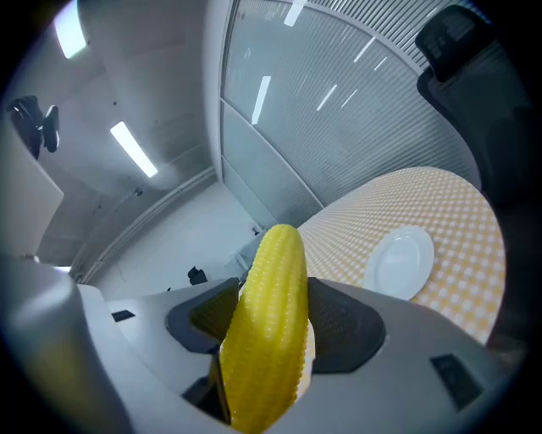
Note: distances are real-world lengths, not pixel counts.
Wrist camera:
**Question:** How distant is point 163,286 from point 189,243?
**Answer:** 4.2 feet

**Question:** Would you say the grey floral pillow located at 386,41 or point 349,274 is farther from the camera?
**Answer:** no grey floral pillow visible

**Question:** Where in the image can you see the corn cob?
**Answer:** 267,327

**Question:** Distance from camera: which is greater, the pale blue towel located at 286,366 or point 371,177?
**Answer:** no pale blue towel in this image

